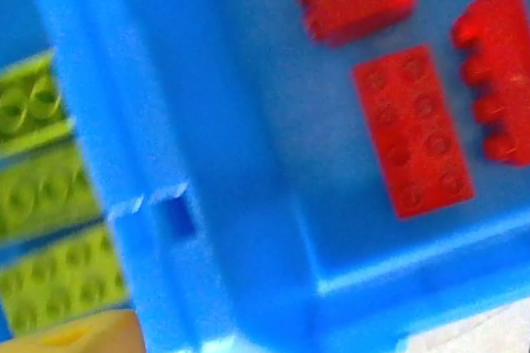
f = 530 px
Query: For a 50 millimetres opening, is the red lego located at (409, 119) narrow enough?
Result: yes
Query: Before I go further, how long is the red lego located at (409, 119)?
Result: approx. 63 millimetres
